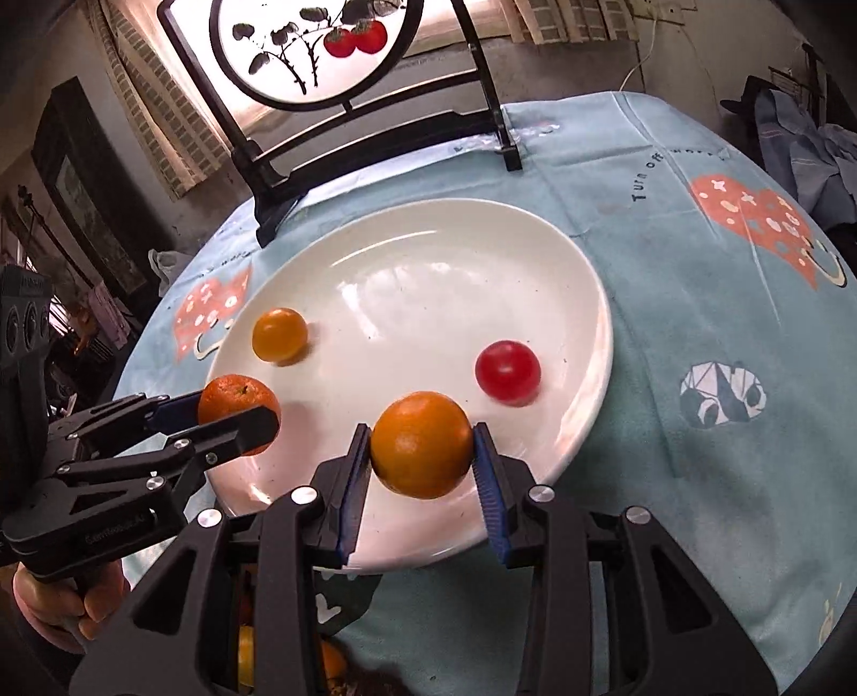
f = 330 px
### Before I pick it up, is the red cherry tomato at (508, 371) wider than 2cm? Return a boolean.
true

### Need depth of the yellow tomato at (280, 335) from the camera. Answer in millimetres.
Maybe 205mm.

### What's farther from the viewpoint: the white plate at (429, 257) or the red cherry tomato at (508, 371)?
The white plate, by depth.

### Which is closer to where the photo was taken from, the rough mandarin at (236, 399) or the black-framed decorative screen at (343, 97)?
The rough mandarin, by the look of it.

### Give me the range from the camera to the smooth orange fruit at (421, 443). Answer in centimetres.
Around 10.2cm.

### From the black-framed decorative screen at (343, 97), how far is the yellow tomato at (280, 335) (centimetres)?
Looks like 31.7cm.

